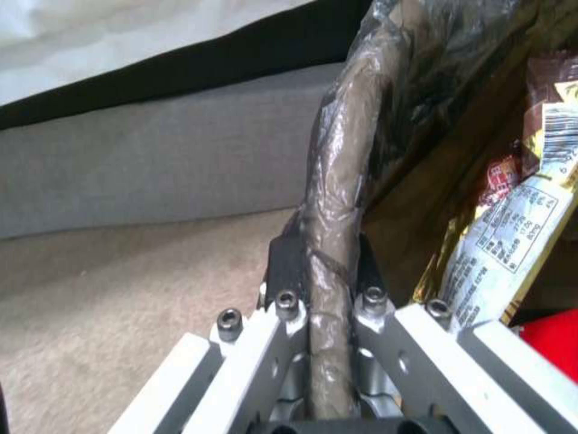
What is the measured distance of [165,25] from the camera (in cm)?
31.0

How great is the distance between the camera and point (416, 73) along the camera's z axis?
14.0 cm

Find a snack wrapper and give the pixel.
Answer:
(512, 235)
